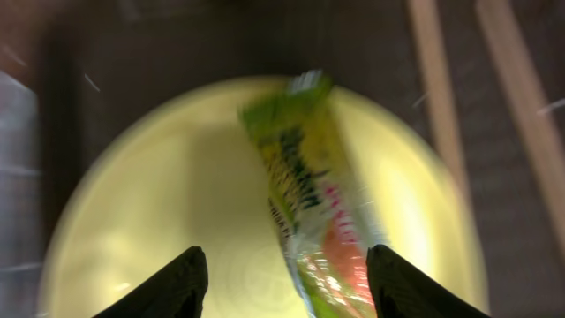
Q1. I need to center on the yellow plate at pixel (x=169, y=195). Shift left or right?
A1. Left

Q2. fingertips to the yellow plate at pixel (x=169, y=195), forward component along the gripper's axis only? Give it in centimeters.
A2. 4 centimeters

